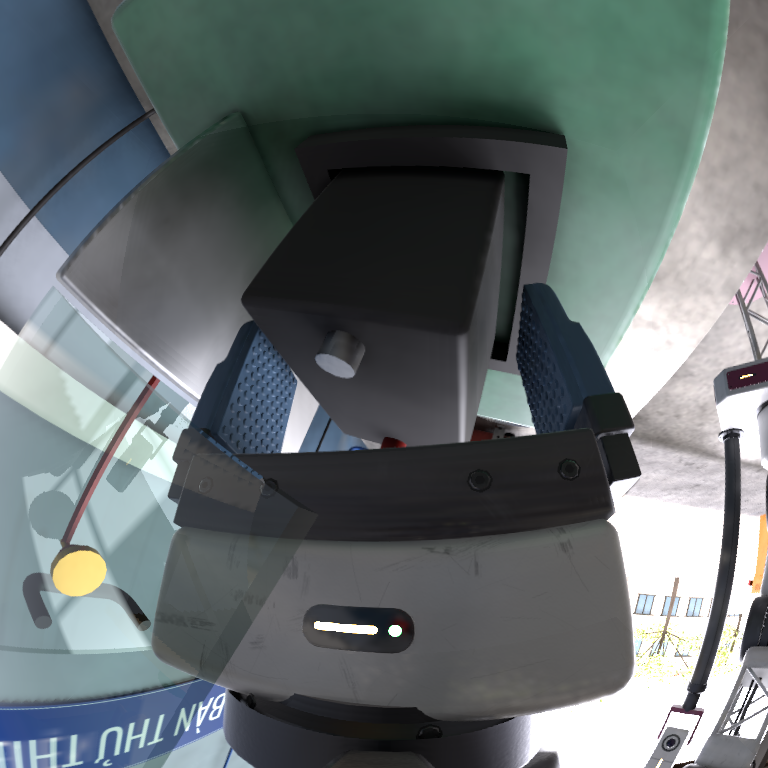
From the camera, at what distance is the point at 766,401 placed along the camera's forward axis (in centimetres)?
45.4

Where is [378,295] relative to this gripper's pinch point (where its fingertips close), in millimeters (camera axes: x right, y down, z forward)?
(-6, -4, -46)

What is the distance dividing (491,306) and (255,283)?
0.291ft

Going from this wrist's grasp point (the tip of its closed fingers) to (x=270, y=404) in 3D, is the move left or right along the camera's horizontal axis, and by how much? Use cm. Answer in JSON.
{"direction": "left", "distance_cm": 4.7}

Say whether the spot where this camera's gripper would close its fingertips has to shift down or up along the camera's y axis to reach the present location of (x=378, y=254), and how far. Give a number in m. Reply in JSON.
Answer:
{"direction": "up", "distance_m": 0.019}

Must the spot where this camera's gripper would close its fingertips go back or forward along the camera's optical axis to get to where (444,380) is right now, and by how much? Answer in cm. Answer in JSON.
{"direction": "back", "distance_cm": 3.3}

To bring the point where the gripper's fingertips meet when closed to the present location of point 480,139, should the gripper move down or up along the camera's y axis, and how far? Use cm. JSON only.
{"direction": "up", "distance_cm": 6.3}

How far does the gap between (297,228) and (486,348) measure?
92 millimetres

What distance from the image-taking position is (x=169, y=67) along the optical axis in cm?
9.0

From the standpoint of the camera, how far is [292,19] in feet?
0.234

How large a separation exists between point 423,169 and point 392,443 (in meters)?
0.122

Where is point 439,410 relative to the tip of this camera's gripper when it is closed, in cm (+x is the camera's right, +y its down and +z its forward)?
(1.5, 2.7, -1.3)

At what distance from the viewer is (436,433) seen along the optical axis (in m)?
0.138

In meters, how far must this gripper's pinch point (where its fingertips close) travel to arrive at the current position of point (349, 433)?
0.075

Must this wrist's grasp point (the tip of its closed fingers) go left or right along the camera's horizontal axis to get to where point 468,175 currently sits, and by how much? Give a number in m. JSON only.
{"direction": "right", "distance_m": 0.027}

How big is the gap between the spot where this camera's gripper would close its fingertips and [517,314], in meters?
0.071

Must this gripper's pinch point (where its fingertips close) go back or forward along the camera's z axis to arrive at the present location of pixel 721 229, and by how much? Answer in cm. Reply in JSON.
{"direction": "forward", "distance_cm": 5.5}

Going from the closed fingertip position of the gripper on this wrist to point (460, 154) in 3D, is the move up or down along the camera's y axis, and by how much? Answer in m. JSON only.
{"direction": "up", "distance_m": 0.062}

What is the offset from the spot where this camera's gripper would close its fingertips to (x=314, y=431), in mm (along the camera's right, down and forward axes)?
(-195, 148, 796)

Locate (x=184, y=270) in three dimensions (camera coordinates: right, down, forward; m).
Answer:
(-0.081, -0.046, 0.118)
